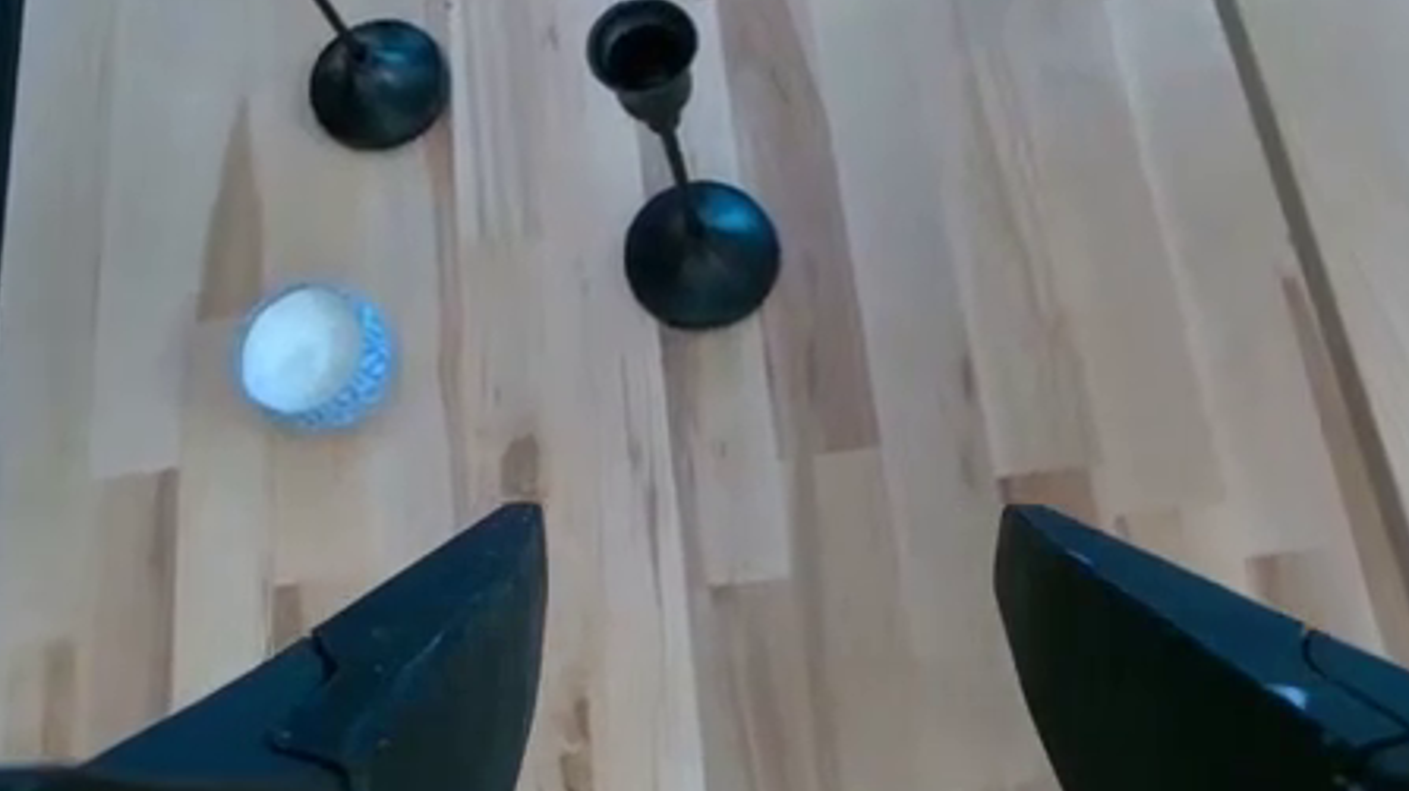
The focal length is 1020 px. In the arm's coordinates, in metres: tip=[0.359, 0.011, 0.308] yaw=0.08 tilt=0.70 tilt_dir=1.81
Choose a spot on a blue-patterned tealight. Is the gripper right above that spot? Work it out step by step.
Blue-patterned tealight: pixel (313, 335)
Going straight down, the gripper lands at: (824, 674)
Offset right in the picture ~ -0.212 m
Offset up in the picture ~ 0.137 m
Picture right, in the arm's axes = (cos(yaw), sin(yaw)) = (cos(0.08), sin(0.08)) = (0.997, 0.080)
Picture up, in the arm's axes = (-sin(yaw), cos(yaw)) = (-0.080, 0.997)
Move = offset right * picture right + offset up * picture up = -0.212 * (0.997, 0.080) + 0.137 * (-0.080, 0.997) = (-0.222, 0.120) m
New position = tip + move = (0.359, 0.011) + (-0.222, 0.120) = (0.137, 0.131) m
Length of the move = sqrt((-0.222)**2 + 0.120**2) = 0.252 m
Lined up (within 0.02 m)? 0.252 >= 0.02, so no
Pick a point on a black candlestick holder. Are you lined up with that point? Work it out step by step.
Black candlestick holder: pixel (382, 70)
Going straight down, the gripper lands at: (824, 674)
Offset right in the picture ~ -0.195 m
Offset up in the picture ~ 0.269 m
Picture right, in the arm's axes = (cos(yaw), sin(yaw)) = (cos(0.08), sin(0.08)) = (0.997, 0.080)
Picture up, in the arm's axes = (-sin(yaw), cos(yaw)) = (-0.080, 0.997)
Move = offset right * picture right + offset up * picture up = -0.195 * (0.997, 0.080) + 0.269 * (-0.080, 0.997) = (-0.216, 0.253) m
New position = tip + move = (0.359, 0.011) + (-0.216, 0.253) = (0.143, 0.264) m
Length of the move = sqrt((-0.216)**2 + 0.253**2) = 0.333 m
Lined up (within 0.02 m)? 0.333 >= 0.02, so no
